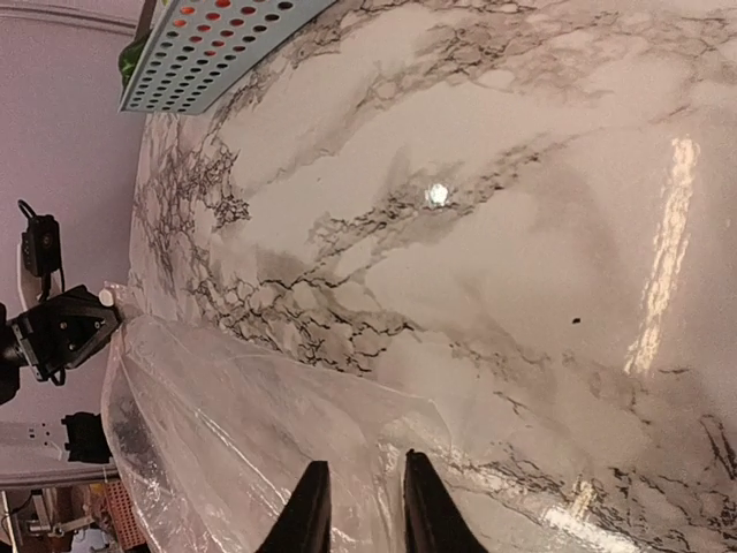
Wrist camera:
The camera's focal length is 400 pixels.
(1) Is pixel 608,63 set back farther from the camera than pixel 47,91? Write 1 for yes and 0 for no.
Solution: 0
(2) How far are pixel 47,91 and pixel 369,398 from each other?
Solution: Straight-line distance, pixel 47,91 to pixel 369,398: 84.3 centimeters.
(3) What's the distance to pixel 295,381 from the camera position?
Solution: The camera sees pixel 295,381 at a depth of 20.0 centimeters.
(4) dist pixel 671,282 to pixel 608,63?
Solution: Pixel 671,282 and pixel 608,63 are 6.5 centimeters apart.
(5) Give me the range from the camera to pixel 287,437.
Solution: Pixel 287,437 lies at roughly 19.3 centimeters from the camera.
